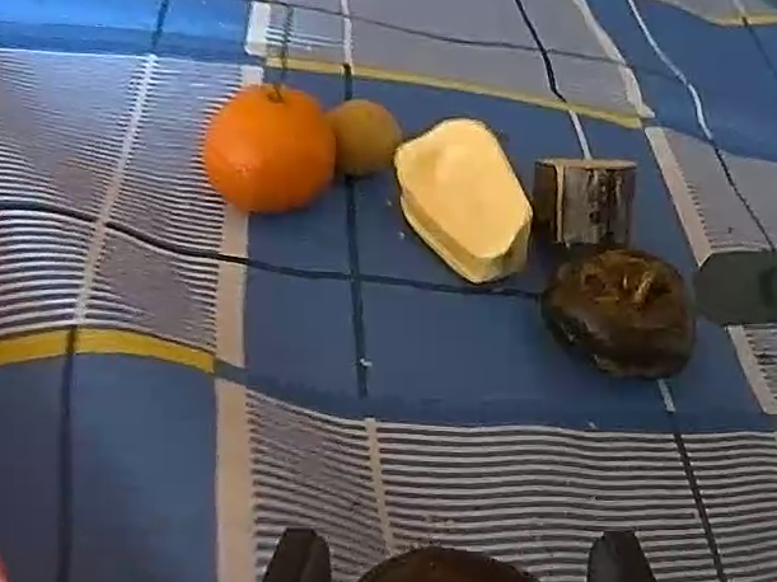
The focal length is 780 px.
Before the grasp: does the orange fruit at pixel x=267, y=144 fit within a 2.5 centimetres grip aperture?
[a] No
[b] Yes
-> a
